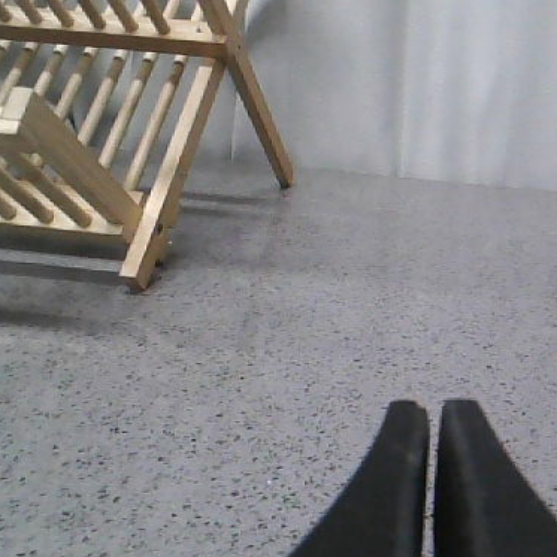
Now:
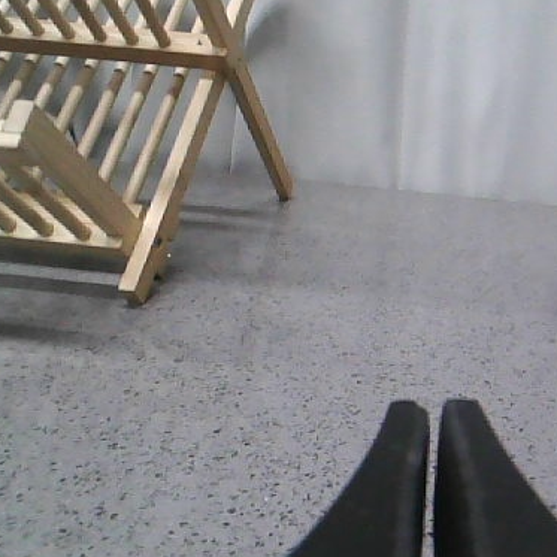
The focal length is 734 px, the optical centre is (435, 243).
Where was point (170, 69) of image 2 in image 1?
[170, 57]
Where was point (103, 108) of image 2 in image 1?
[103, 95]
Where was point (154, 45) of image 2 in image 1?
[153, 33]
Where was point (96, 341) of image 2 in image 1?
[97, 327]
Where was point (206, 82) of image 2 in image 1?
[206, 70]
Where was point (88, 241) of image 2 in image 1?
[89, 228]
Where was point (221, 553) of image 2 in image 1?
[224, 535]
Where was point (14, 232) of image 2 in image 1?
[14, 219]
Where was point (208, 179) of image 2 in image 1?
[209, 167]
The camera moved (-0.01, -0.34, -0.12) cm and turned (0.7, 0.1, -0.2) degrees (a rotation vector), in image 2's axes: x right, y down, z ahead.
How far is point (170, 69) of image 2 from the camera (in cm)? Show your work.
Match in image 1: (170, 57)
Lens distortion: small
Without the rotation = (170, 57) rotated by (-0.7, -0.1, 0.2) degrees = (170, 65)
Disparity in y = 65 - 69 = -4 px, too small to triangulate
Estimated depth ≈ 64.3 cm
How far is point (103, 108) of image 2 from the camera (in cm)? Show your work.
Match in image 1: (103, 95)
Lens distortion: small
Without the rotation = (103, 95) rotated by (-0.7, -0.1, 0.2) degrees = (103, 103)
Disparity in y = 103 - 108 = -5 px, too small to triangulate
Estimated depth ≈ 52.1 cm
